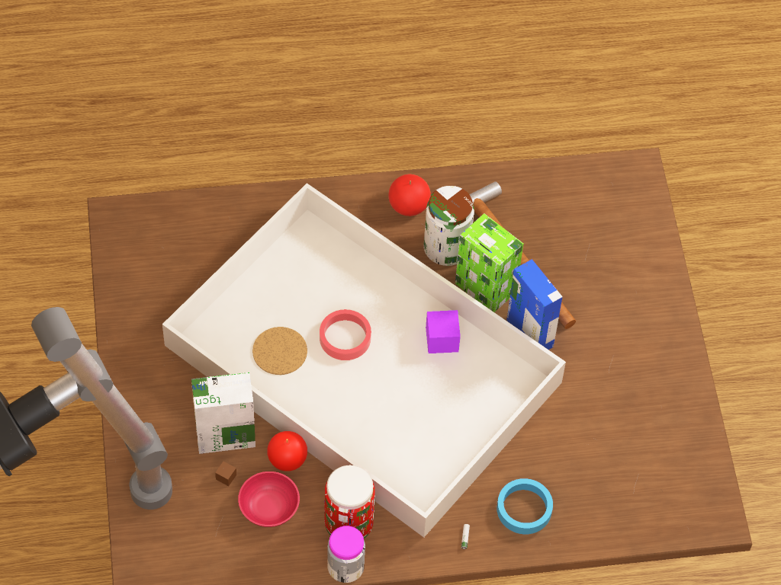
Q: How far does the camera sit from the jar at (345, 554), in metres? Number only.
A: 3.63
Q: I'd like the distance from the camera to the cube at (226, 473). Use metres. Number only.
A: 3.79
Q: What's the range from the camera to pixel (81, 521), in metres? Number only.
A: 4.56
Q: Along the viewing direction, how far away is the coaster at (280, 350), in metres? Number only.
A: 3.95
Q: depth check: pixel (69, 352) vs pixel (280, 319), which is farther
A: pixel (280, 319)
Q: Is pixel (351, 238) in excess of 10 m from the lens?
A: No.
